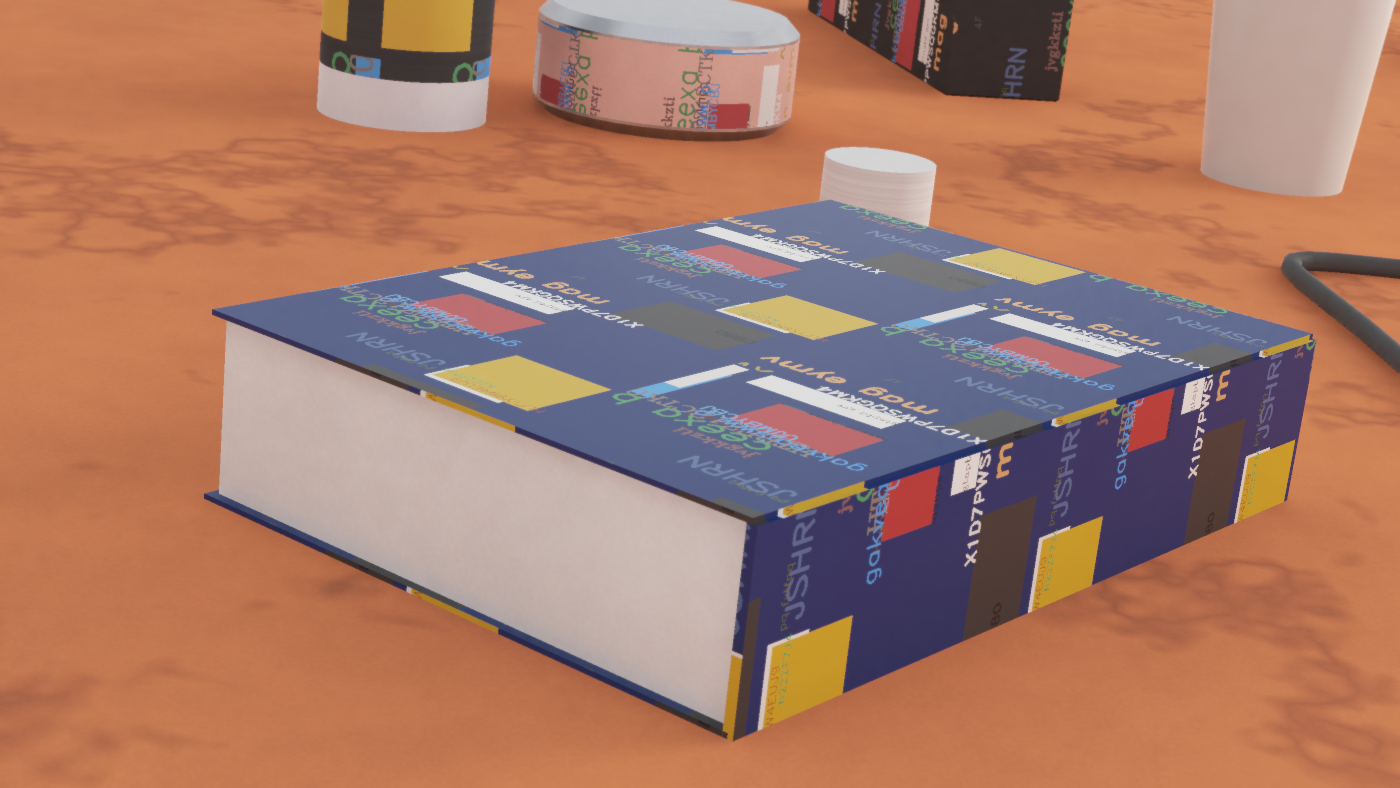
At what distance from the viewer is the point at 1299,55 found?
75.7 cm

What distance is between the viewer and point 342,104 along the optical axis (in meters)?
0.731

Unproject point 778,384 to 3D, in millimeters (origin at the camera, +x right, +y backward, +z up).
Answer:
(13, -402, 2)

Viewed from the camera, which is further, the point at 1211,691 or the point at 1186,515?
the point at 1186,515

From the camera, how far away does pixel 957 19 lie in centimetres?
87.6

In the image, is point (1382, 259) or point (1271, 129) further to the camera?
point (1271, 129)

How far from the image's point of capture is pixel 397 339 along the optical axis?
0.404 metres

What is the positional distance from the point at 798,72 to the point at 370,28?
8.86 inches

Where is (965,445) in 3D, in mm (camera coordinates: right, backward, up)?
(42, -381, -8)

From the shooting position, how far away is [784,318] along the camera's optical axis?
0.442 m

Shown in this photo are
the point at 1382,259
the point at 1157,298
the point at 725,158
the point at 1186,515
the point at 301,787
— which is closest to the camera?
the point at 301,787

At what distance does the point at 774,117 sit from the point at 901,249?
10.85 inches

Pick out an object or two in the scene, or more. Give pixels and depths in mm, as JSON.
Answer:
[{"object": "book", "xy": [753, 444], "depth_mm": 371}]

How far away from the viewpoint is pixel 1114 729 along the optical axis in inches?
14.46

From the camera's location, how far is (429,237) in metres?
0.610

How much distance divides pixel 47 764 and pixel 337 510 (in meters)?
0.089

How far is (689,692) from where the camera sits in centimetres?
35.6

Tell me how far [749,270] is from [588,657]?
125 mm
